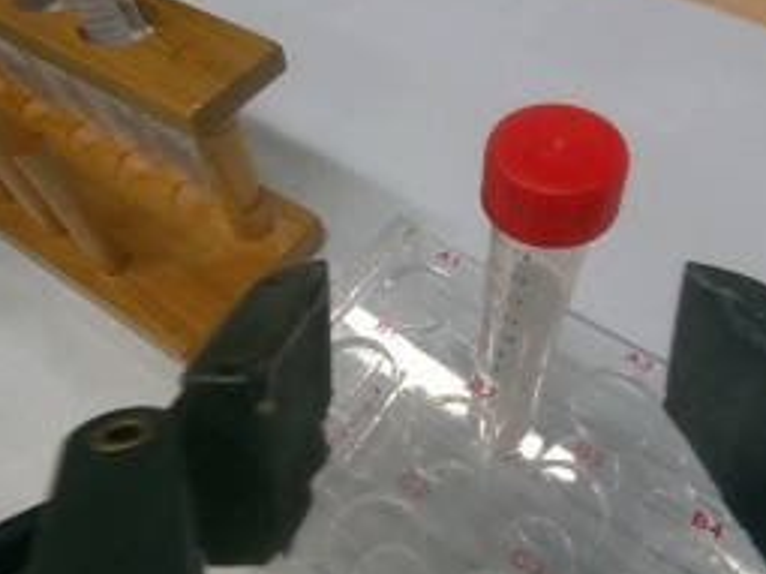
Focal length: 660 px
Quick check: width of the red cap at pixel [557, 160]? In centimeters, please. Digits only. 2.0
